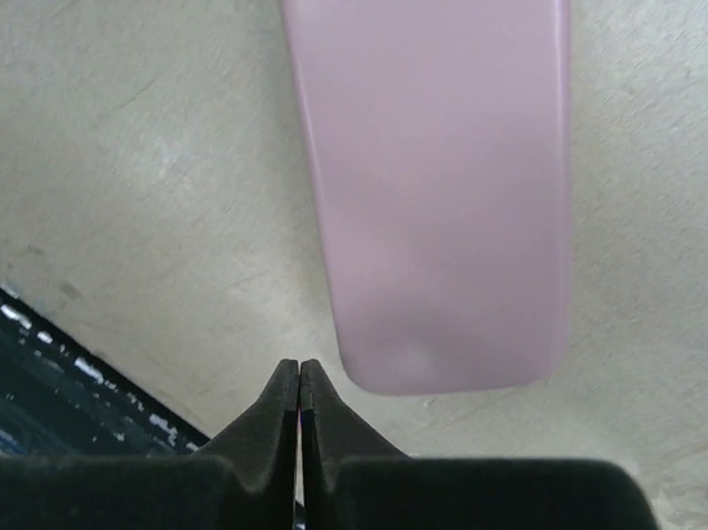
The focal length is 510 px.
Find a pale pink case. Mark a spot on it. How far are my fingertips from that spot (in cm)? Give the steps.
Where the fingertips would meet: at (299, 370), depth ≈ 15.0 cm
Pale pink case: at (433, 99), depth ≈ 12.9 cm
Forward = object depth - fingertip depth = 12.9 - 15.0 = -2.1 cm
Right of the fingertips ≈ 3.4 cm
Down from the fingertips ≈ -7.1 cm
Total distance = sqrt(forward^2 + right^2 + down^2) = sqrt((-2.1)^2 + 3.4^2 + (-7.1)^2) = 8.1 cm
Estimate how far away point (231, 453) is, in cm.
8.1
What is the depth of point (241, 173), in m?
0.172
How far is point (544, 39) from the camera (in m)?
0.121
